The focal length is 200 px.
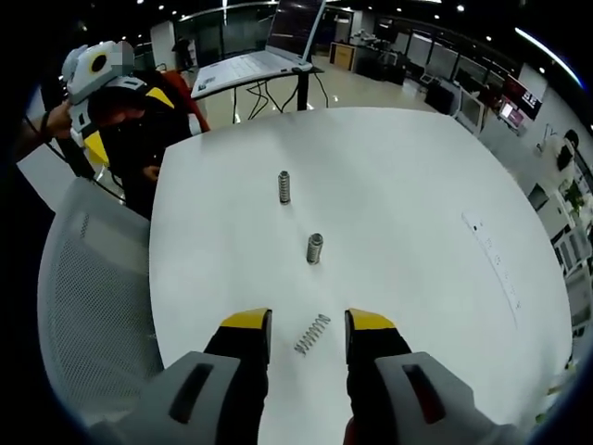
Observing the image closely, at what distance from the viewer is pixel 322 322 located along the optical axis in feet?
0.687

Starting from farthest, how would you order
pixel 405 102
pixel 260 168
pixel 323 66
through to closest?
pixel 323 66, pixel 405 102, pixel 260 168

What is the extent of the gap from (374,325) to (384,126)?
54.5 cm

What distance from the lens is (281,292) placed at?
0.227 metres

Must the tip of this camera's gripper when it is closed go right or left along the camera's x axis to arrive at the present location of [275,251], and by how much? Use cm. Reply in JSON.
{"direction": "left", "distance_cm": 4.2}

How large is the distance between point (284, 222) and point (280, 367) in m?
0.193

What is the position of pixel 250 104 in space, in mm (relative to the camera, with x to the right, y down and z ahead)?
(-757, -1740, 2309)

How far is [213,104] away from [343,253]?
319.5 centimetres

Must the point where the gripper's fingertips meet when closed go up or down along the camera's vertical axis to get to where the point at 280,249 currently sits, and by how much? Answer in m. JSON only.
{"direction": "up", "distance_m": 0.032}

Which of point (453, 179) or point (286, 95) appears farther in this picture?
point (286, 95)

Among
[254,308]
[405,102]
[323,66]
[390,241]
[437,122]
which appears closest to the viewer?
[254,308]

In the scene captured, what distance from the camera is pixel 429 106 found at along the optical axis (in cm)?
296.5

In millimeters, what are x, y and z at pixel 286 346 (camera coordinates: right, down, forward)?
(-20, 134, 192)

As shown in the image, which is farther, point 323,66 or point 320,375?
point 323,66

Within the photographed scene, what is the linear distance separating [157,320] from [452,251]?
46.8 cm

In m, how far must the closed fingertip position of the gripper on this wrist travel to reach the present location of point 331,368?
0.114

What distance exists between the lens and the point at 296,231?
0.274m

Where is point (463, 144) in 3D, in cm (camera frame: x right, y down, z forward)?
(60.1, -31.4, 50.6)

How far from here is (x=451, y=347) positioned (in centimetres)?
18.0

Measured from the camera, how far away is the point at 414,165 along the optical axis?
37.8 cm

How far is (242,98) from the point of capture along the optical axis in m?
2.438

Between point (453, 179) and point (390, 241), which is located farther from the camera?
point (453, 179)

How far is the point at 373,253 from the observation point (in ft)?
0.853

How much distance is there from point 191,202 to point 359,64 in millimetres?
5070

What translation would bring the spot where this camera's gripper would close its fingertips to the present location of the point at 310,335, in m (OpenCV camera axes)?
(0.004, 0.061, 0.075)

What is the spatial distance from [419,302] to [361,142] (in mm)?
353

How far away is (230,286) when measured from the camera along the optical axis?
22.7 cm
